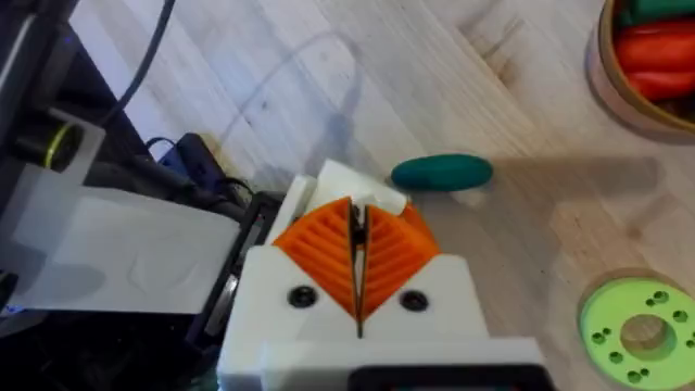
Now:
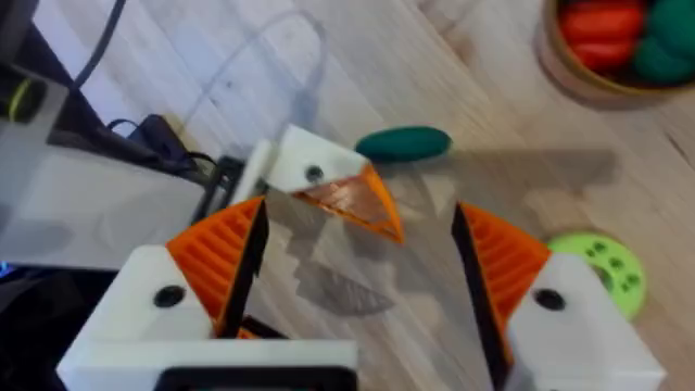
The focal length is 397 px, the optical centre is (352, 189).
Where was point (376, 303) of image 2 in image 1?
hidden
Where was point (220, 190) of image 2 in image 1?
[256, 229]
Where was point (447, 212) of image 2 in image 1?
[486, 242]
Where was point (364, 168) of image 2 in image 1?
[403, 208]
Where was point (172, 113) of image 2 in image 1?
[208, 132]
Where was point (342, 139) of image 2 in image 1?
[376, 163]
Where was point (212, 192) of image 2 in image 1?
[247, 231]
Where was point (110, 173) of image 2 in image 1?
[143, 212]
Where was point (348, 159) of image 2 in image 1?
[384, 198]
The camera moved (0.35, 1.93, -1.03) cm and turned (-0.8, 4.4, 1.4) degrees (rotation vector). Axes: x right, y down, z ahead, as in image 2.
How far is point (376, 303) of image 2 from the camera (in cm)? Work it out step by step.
Same point in image 1: hidden, so can't triangulate
Depth by eye ≈ 41.4 cm
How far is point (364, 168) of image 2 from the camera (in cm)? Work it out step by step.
Same point in image 1: (403, 208)
Lens distortion: small
With the camera's turn undone = (403, 208) rotated by (0.8, -4.4, -1.4) degrees = (373, 201)
Disparity in y = 201 - 168 = 33 px
Pixels from centre = 201 - 189 = 12 px
Depth = (focal length · move down - pixels from centre · move ahead) / disparity = (397 · 1.93 - 12 · (-1.03)) / 33 = (766.21 - (-12.36)) / 33 = 778.57 / 33 = 23.6 cm
